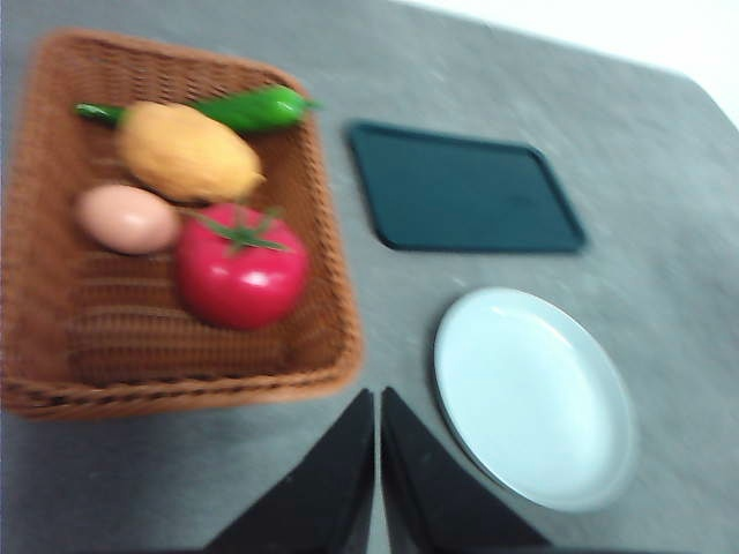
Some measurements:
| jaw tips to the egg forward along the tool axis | 22 cm |
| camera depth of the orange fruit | 36 cm |
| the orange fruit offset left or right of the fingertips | left by 13 cm |
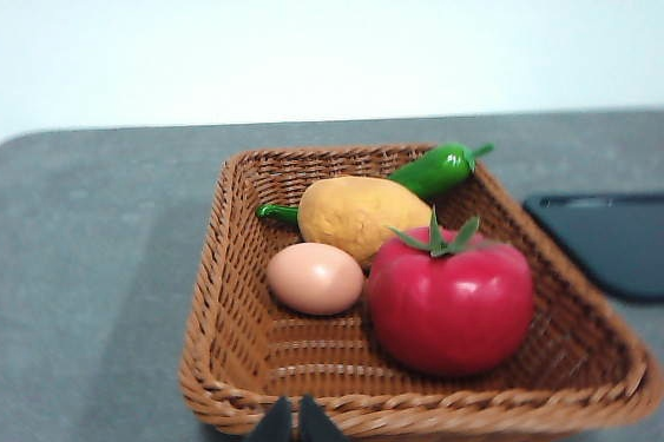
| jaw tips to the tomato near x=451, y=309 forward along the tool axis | 12 cm |
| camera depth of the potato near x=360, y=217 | 34 cm |
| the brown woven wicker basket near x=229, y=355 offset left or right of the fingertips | left by 3 cm |
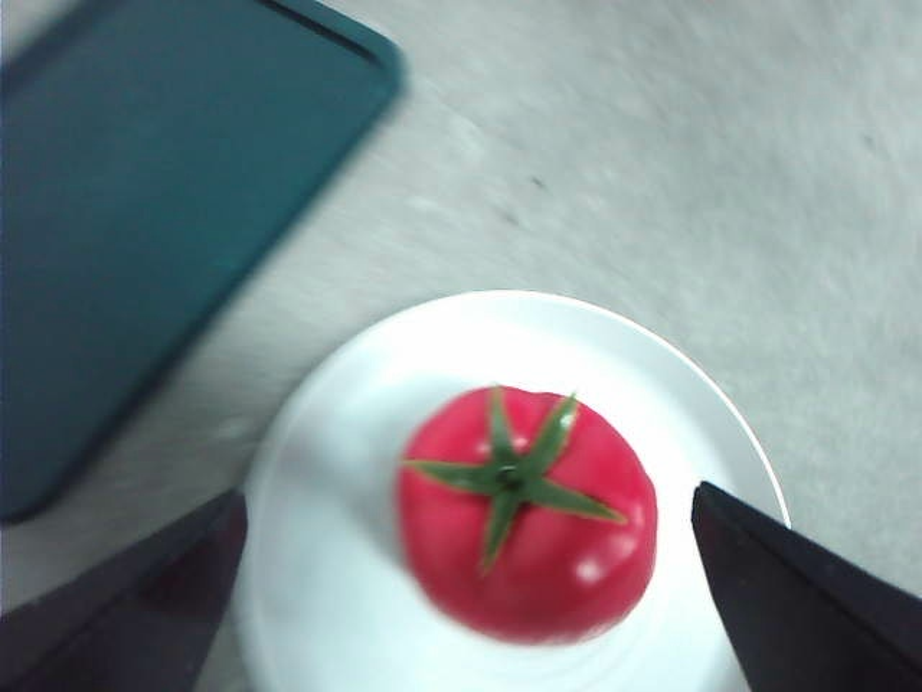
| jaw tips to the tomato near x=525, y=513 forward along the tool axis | 5 cm |
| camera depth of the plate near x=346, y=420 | 25 cm |
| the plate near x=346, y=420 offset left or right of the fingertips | left by 5 cm |
